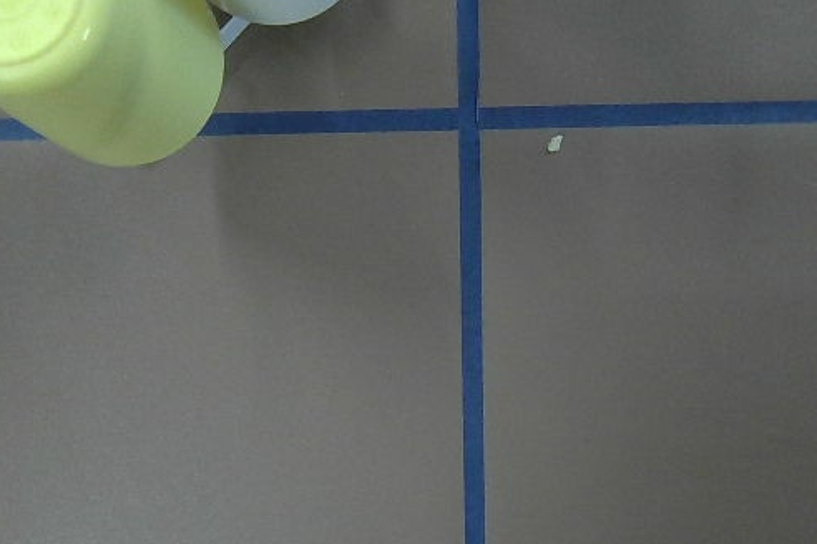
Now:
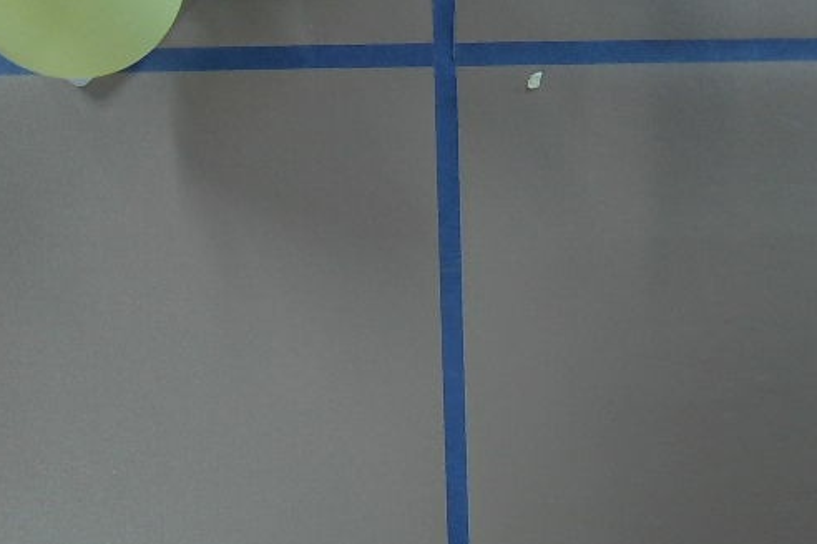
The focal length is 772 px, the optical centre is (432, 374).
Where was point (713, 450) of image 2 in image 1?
[723, 497]
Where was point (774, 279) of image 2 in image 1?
[788, 335]
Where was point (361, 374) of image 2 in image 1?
[386, 418]
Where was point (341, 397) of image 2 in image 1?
[367, 439]
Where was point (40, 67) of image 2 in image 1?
[91, 160]
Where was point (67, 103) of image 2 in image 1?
[117, 166]
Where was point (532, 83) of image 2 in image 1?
[552, 146]
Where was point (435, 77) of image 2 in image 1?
[460, 139]
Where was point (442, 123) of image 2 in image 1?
[466, 184]
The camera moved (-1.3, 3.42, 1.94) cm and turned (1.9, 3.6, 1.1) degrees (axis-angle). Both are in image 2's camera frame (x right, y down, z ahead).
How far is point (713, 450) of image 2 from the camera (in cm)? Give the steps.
In image 1: (723, 497)
Lens distortion: small
With the camera's turn undone = (723, 497) rotated by (-1.9, -3.6, -1.1) degrees = (673, 515)
Disparity in y = 515 - 450 = 65 px
Pixels from centre = 515 - 374 = 141 px
Depth = (focal length * move down - pixels from centre * move ahead) / disparity = (772 * 3.42 - 141 * 1.94) / 65 = (2640.24 - 273.54) / 65 = 2366.7 / 65 = 36.4 cm
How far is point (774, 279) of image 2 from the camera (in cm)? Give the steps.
In image 1: (788, 335)
Lens distortion: small
With the camera's turn undone = (788, 335) rotated by (-1.9, -3.6, -1.1) degrees = (730, 355)
Disparity in y = 355 - 279 = 76 px
Pixels from centre = 355 - 374 = -19 px
Depth = (focal length * move down - pixels from centre * move ahead) / disparity = (772 * 3.42 - (-19) * 1.94) / 76 = (2640.24 - (-36.86)) / 76 = 2677.1 / 76 = 35.2 cm
